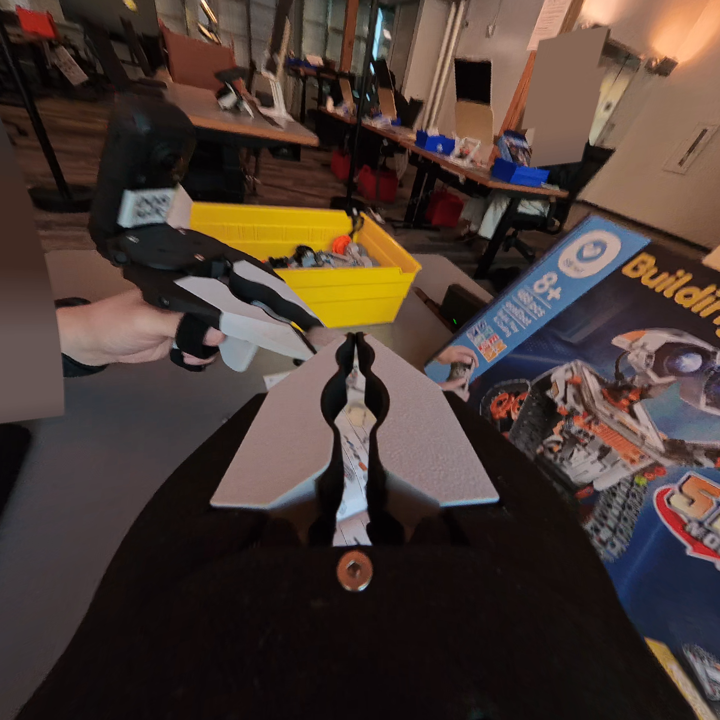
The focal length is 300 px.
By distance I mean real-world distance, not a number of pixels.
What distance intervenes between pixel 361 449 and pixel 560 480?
161 millimetres

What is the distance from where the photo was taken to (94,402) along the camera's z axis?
0.955 feet

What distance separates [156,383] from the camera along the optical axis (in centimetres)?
32.1

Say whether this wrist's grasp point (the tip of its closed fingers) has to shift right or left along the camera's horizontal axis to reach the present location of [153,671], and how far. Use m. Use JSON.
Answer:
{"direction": "left", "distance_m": 0.026}

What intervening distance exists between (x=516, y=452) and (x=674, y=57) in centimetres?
854.1

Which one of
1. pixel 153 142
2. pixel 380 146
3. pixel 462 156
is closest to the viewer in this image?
pixel 153 142

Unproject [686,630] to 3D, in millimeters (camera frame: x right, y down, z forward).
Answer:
(177, 147, 164)

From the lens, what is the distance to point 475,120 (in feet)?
6.56

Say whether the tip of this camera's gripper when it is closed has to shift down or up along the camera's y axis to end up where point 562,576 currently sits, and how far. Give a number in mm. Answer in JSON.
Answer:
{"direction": "down", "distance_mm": 51}

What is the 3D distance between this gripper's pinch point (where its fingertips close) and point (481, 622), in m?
0.12

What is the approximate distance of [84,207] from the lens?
2.09m

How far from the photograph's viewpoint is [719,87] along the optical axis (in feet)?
14.97

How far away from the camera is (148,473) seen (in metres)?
0.25

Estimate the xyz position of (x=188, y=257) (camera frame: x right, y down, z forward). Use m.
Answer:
(-0.124, -0.074, 0.217)

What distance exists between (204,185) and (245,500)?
1915 millimetres

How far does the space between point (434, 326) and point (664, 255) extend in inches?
11.66

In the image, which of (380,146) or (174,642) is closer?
(174,642)

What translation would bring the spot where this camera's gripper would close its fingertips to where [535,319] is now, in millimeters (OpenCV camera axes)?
(168, -25, 133)

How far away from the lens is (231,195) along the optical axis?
4.776 ft

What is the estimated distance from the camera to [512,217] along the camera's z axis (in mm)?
2149

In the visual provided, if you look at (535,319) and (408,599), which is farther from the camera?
(535,319)

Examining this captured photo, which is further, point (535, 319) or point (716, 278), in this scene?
point (535, 319)

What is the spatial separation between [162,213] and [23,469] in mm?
228

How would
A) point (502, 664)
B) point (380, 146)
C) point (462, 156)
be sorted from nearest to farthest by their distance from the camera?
1. point (502, 664)
2. point (462, 156)
3. point (380, 146)

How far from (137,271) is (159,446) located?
6.29 inches

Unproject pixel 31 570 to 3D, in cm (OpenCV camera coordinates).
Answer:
(-21.2, 13.6, 19.5)

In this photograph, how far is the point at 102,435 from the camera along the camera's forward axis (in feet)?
0.88
